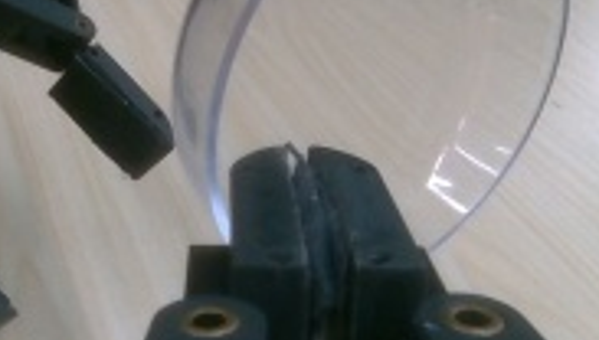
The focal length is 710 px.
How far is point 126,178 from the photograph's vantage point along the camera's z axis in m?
0.305

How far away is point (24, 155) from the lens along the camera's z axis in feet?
0.985

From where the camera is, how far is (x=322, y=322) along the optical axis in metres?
0.084

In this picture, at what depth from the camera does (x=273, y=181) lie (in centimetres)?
9.8

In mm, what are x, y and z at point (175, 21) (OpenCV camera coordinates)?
(-74, -89, 416)

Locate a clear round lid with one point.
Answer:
(387,44)

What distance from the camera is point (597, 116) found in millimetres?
441

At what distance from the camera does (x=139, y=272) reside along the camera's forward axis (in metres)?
0.267

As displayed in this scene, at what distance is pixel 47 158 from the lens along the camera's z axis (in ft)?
0.993

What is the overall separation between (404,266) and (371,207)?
0.014m

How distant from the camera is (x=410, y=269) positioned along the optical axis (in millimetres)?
78

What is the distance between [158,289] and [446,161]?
0.129 meters

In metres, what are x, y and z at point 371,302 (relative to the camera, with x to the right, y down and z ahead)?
(0.008, 0.014, 0.078)
